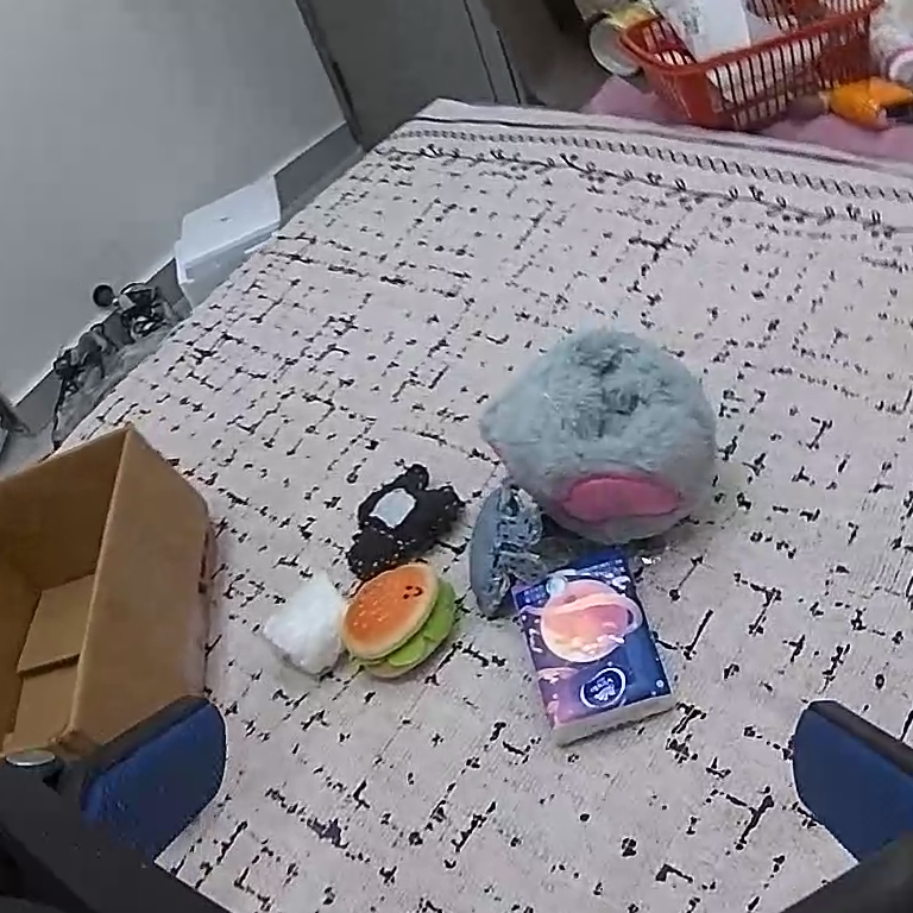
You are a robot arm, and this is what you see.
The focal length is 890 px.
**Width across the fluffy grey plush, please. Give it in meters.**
0.090 meters

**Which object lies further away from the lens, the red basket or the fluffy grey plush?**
The red basket

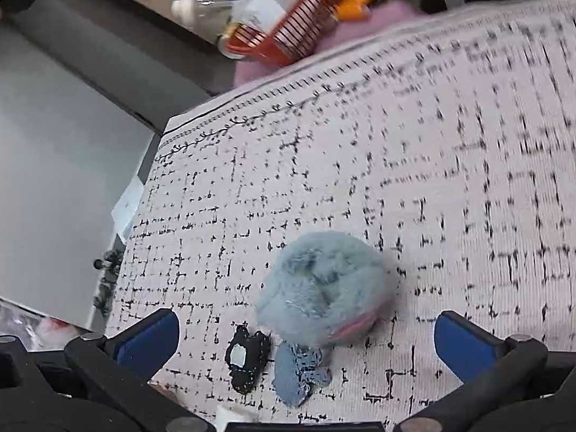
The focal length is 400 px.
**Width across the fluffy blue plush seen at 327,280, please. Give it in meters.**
0.073 meters

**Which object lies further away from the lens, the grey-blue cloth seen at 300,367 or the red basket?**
The red basket

